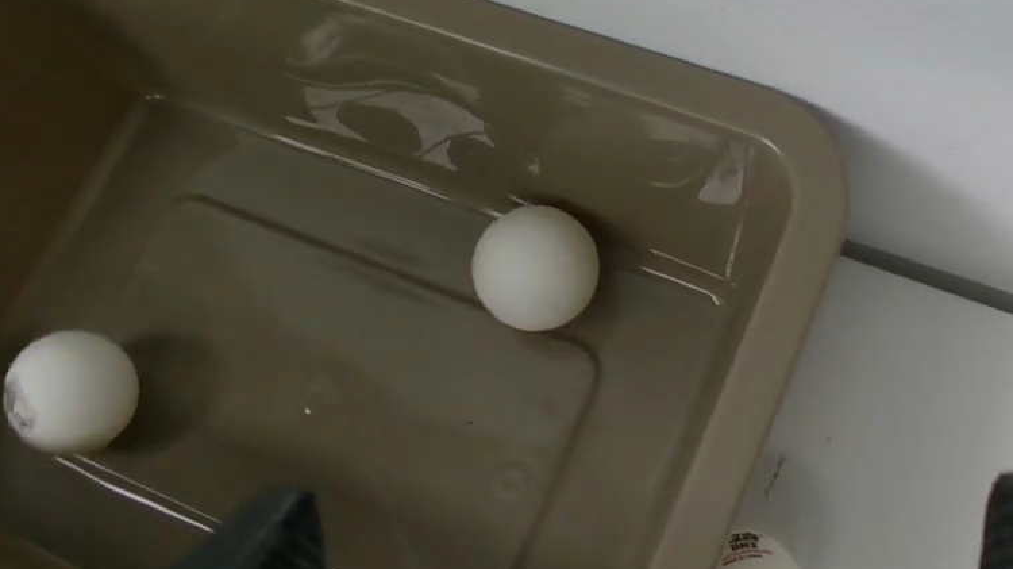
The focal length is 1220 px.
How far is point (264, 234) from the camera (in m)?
0.43
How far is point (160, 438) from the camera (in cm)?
41.3
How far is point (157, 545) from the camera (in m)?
0.40
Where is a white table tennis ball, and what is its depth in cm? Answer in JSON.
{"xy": [73, 375], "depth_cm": 39.3}
